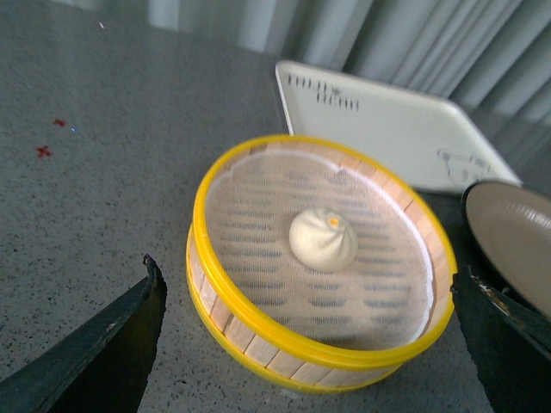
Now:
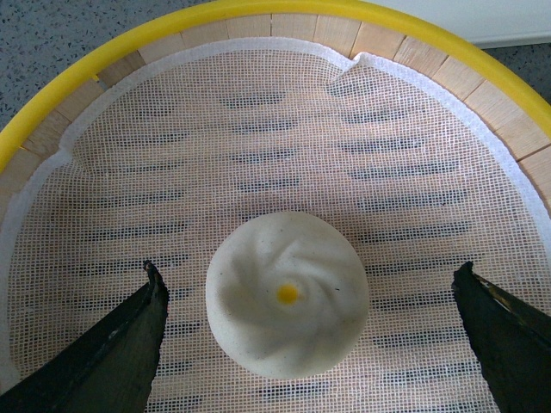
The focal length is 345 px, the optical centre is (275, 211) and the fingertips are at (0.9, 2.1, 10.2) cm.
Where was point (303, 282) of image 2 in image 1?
[338, 220]
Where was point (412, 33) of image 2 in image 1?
[363, 160]
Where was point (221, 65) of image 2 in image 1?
[289, 160]
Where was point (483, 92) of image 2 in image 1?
[388, 184]
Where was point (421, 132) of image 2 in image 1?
[366, 200]
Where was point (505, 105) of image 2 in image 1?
[396, 188]
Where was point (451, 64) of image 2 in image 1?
[377, 173]
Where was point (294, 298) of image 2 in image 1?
[336, 223]
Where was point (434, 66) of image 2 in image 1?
[371, 174]
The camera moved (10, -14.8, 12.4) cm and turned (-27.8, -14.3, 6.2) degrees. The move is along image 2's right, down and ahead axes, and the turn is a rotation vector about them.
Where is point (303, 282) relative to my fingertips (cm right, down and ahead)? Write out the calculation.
Match in image 1: (338, 220)
Lens distortion: small
Corrected for the turn = (338, 220) rotated by (27.8, 14.3, -6.2) degrees = (440, 18)
Disparity in y = 18 - 282 = -264 px
Pixels from centre = 18 - 211 = -193 px
Depth = (focal length * move down - pixels from centre * move ahead) / disparity = (345 * (-14.8) - (-193) * 12.4) / (-264) = (-5106 - (-2393.2)) / (-264) = -2712.8 / (-264) = 10.3 cm
Right of the camera = (x - centre x) * depth / focal length = (303 - 275) * 10.3 / 345 = 0.8 cm
Down from the camera = (y - centre y) * depth / focal length = (282 - 211) * 10.3 / 345 = 2.1 cm
From the fingertips = (right, down, depth) - fingertips = (0.8, 2.1, 10.3) - (0.9, 2.1, 10.2) = (-0.1, 0.0, 0.1) cm
Between the fingers? yes
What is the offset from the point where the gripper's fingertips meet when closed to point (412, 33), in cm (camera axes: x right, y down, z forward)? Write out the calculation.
Match in image 1: (363, 160)
Lens distortion: small
Corrected for the turn = (363, 160) rotated by (27.8, 14.3, -6.2) degrees = (482, -83)
Disparity in y = -83 - 33 = -116 px
Pixels from centre = -83 - 211 = -294 px
Depth = (focal length * move down - pixels from centre * move ahead) / disparity = (345 * (-14.8) - (-294) * 12.4) / (-116) = (-5106 - (-3645.6)) / (-116) = -1460.4 / (-116) = 12.6 cm
Right of the camera = (x - centre x) * depth / focal length = (412 - 275) * 12.6 / 345 = 5.0 cm
Down from the camera = (y - centre y) * depth / focal length = (33 - 211) * 12.6 / 345 = -6.5 cm
From the fingertips = (right, down, depth) - fingertips = (5.0, -6.5, 12.6) - (0.9, 2.1, 10.2) = (4.1, -8.6, 2.4) cm
Between the fingers? no
